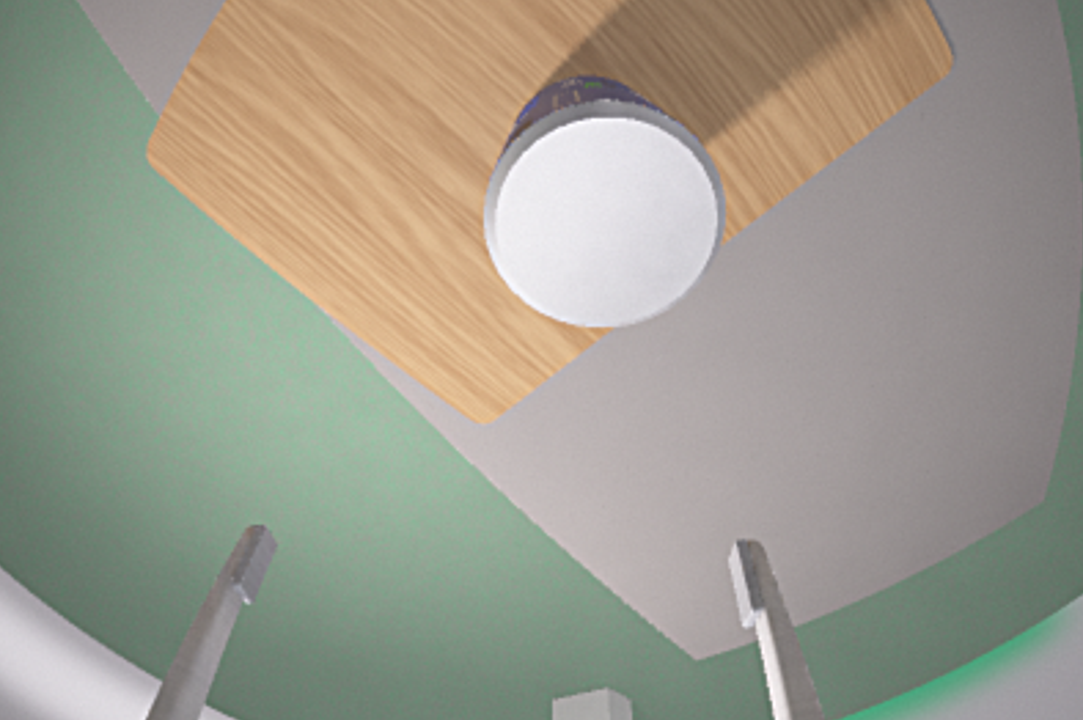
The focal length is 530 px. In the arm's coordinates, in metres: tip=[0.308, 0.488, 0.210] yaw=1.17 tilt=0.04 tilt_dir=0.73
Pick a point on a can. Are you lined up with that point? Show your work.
Can: pixel (603, 204)
Spot straight below the gripper: (526, 212)
Gap right in the picture ~ 0.029 m
Gap up in the picture ~ 0.039 m
Picture right, in the arm's axes = (cos(yaw), sin(yaw)) = (cos(1.17), sin(1.17)) = (0.390, 0.921)
Picture up, in the arm's axes = (-sin(yaw), cos(yaw)) = (-0.921, 0.390)
Move = gap right * picture right + gap up * picture up = 0.029 * (0.390, 0.921) + 0.039 * (-0.921, 0.390) = (-0.025, 0.042) m
Goal = tip + move = (0.308, 0.488) + (-0.025, 0.042) = (0.283, 0.530) m
Length of the move = sqrt((-0.025)**2 + 0.042**2) = 0.049 m
Lined up (within 0.02 m)? 0.049 >= 0.02, so no
